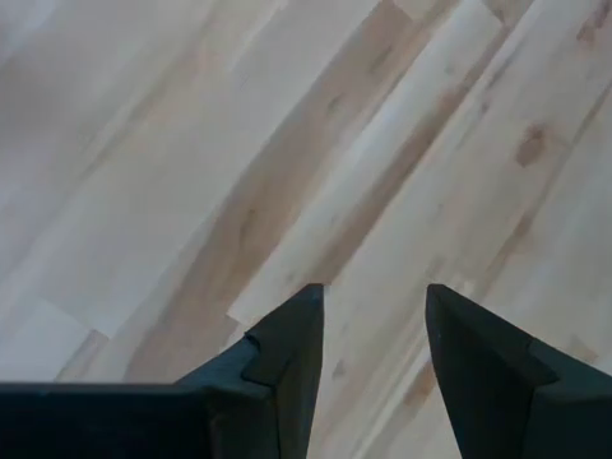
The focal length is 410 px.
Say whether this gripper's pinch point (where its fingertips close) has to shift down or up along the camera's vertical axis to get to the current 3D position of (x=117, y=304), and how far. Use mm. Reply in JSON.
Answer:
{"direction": "down", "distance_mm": 22}

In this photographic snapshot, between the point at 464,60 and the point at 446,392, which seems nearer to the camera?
the point at 446,392

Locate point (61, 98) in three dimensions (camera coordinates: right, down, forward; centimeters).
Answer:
(-13.2, -7.1, 23.7)

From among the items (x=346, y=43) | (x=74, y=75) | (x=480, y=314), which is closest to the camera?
(x=480, y=314)

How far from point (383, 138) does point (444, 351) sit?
0.200m

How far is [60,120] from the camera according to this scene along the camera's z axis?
0.777 ft

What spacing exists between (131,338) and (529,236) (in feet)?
0.895

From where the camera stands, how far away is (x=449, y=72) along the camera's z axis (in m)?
0.277

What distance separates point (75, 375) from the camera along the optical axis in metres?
0.240

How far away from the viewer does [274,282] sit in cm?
25.8

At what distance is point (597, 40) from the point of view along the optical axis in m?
0.297

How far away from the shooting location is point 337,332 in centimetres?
26.5

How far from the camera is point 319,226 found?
0.860 feet

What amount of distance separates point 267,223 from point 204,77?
93 millimetres

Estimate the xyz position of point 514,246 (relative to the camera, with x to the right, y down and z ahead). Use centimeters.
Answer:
(15.2, 1.2, 28.7)

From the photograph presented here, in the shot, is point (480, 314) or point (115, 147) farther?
point (115, 147)

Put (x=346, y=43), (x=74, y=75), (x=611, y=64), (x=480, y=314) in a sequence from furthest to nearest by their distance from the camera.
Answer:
(x=611, y=64), (x=346, y=43), (x=74, y=75), (x=480, y=314)

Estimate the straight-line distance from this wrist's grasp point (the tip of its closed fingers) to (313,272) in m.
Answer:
0.155

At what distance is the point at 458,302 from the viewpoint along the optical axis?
9.1 centimetres

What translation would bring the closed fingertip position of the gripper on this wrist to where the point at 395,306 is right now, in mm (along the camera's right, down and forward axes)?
(40, 32, 164)

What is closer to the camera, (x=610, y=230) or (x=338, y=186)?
(x=338, y=186)

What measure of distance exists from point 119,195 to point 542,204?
284 mm

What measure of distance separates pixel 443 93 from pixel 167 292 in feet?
0.717

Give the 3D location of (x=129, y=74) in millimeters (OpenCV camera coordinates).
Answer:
(-99, -87, 242)

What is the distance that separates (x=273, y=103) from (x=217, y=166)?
0.051 m

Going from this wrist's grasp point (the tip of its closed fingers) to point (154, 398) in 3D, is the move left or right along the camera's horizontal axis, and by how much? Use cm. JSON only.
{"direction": "left", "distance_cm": 3.3}

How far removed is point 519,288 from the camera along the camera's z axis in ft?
0.946
